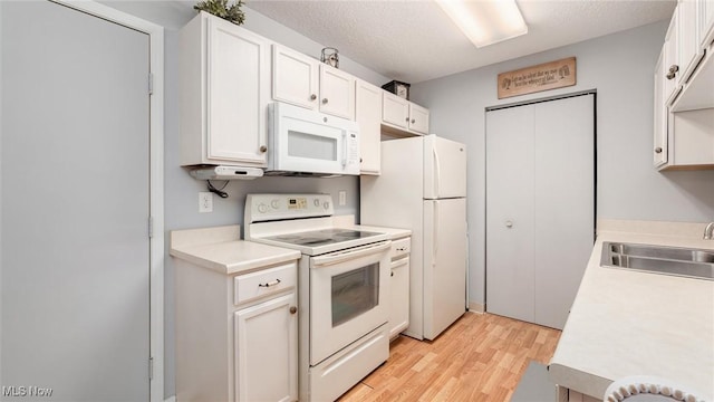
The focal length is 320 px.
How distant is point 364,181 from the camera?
9.63ft

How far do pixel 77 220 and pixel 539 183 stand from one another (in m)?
3.24

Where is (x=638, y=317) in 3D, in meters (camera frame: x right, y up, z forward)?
(0.75, -0.31, 0.84)

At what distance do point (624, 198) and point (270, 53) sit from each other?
278cm

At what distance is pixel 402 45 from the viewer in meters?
2.64

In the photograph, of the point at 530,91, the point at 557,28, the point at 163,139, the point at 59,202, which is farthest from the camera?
the point at 530,91

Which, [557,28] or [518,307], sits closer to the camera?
[557,28]

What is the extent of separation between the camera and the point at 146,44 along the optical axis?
5.54ft

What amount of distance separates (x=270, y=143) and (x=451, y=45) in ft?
5.85

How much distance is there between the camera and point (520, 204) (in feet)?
9.59

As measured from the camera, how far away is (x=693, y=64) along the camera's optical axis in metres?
1.18

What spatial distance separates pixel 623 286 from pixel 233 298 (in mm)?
1523

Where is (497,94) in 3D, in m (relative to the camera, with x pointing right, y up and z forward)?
(1.34, 1.02, 3.02)

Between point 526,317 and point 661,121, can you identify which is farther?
point 526,317

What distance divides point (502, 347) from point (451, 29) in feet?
8.09

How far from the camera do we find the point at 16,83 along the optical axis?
1330 mm

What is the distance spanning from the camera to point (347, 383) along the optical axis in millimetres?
1887

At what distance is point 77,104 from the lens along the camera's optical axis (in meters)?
1.49

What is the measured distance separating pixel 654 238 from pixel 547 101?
4.40 feet

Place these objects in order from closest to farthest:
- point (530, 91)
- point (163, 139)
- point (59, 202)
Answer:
1. point (59, 202)
2. point (163, 139)
3. point (530, 91)

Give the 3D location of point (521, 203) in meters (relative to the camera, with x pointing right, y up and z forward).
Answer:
(1.52, -0.03, 2.92)

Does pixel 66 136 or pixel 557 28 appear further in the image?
pixel 557 28

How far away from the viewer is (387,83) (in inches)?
126
